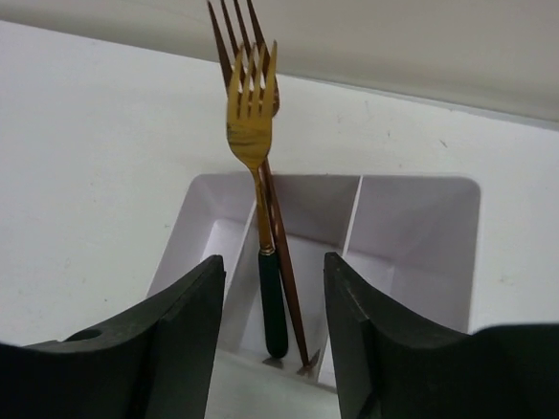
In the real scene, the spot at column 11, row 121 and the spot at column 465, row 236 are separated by 37.8 cm, point to point.
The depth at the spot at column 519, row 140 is 30.8 cm.
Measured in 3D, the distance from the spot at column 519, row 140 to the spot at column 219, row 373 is 29.7 cm.
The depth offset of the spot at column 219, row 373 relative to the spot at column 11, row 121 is -8.8 cm.
